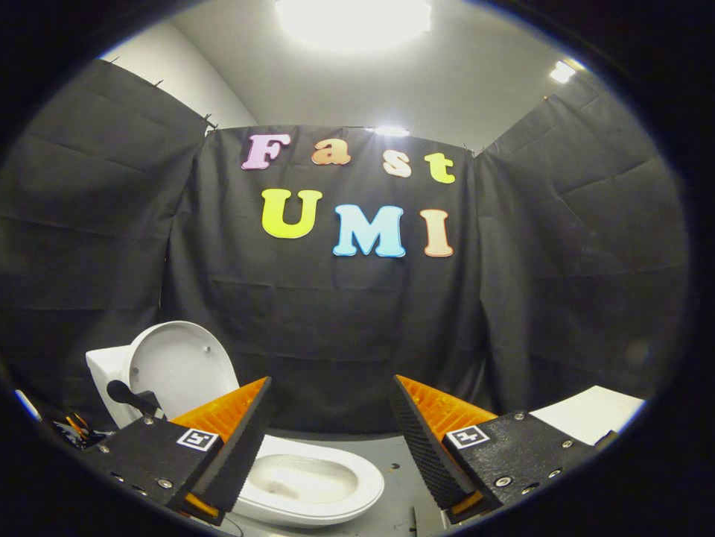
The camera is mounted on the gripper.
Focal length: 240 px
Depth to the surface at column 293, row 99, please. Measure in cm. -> 221.6 cm
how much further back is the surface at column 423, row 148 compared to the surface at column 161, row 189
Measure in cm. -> 53.2 cm
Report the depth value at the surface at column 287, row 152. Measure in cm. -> 133.6 cm
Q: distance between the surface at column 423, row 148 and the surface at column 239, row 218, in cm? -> 131.0 cm
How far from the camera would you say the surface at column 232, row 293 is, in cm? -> 105.7 cm
